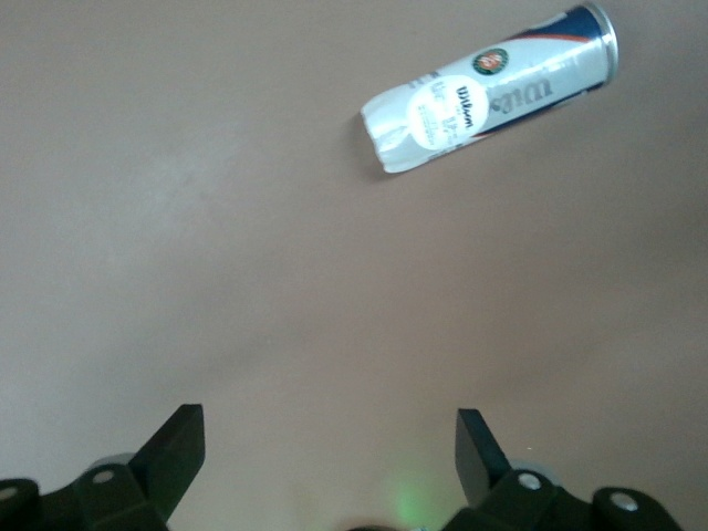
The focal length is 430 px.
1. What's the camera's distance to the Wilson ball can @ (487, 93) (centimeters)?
around 36.5 centimeters
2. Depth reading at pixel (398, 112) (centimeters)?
around 37.7 centimeters
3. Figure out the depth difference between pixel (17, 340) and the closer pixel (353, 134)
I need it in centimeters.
around 10.6 centimeters
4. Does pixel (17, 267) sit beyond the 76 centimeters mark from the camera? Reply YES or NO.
NO
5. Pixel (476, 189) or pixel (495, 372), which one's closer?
pixel (476, 189)
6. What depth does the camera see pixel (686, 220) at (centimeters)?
around 46.9 centimeters
